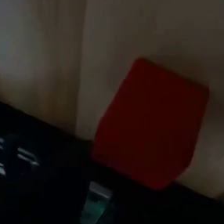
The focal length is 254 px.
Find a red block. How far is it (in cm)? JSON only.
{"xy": [151, 124], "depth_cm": 7.9}
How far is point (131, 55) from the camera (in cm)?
9.0
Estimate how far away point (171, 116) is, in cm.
8.0
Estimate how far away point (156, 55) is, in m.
0.086
